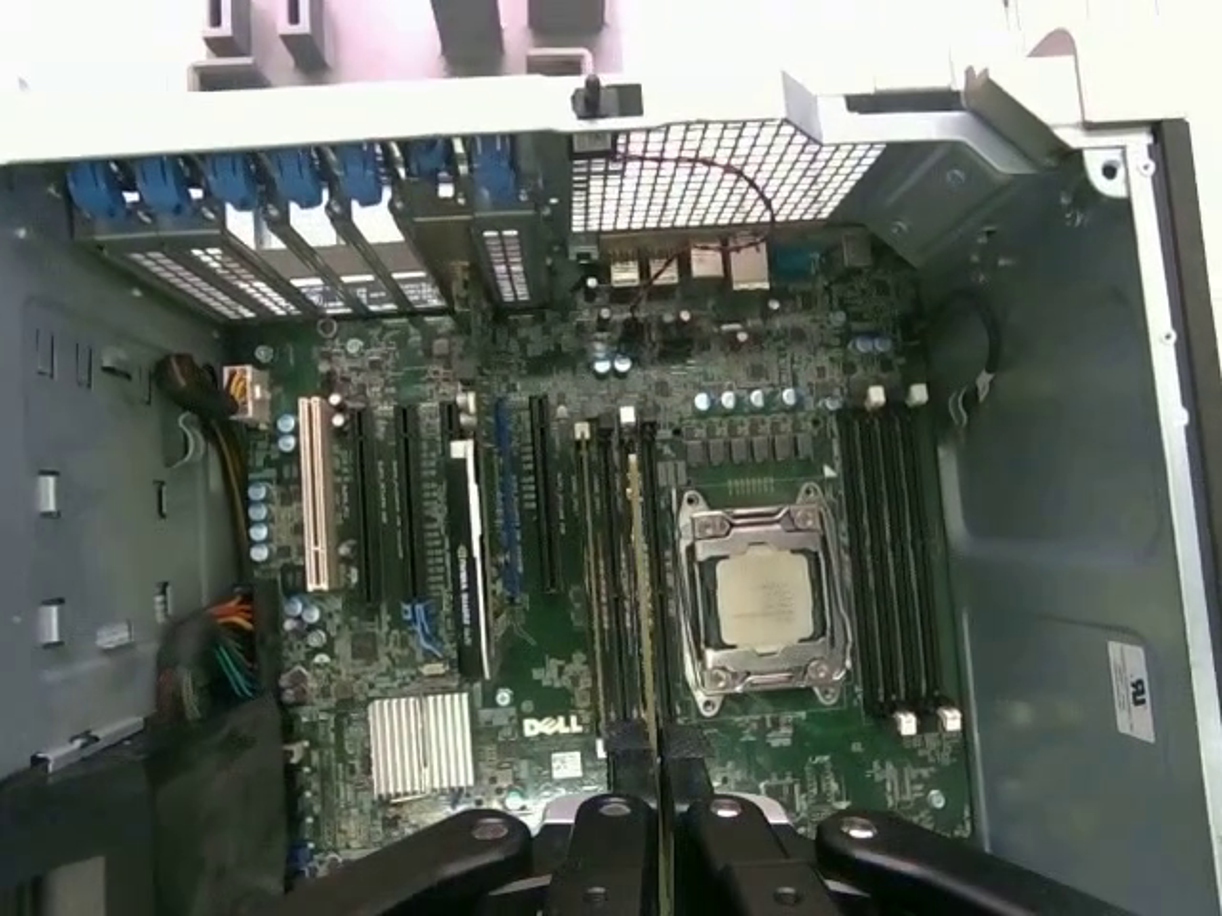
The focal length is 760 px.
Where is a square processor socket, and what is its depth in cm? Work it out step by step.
Position in the image: (760, 586)
Endpoints: (758, 507), (770, 690)
Apparent size = √((770 − 758)² + (690 − 507)²) = 183 px
Physical size ≈ 8.4 cm
Depth = focal length × physical size / apparent size = 760 × 8.4 / 183 = 34.9 cm
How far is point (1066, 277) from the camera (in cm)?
26.2
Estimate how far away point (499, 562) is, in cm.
30.2
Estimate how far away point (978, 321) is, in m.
0.32
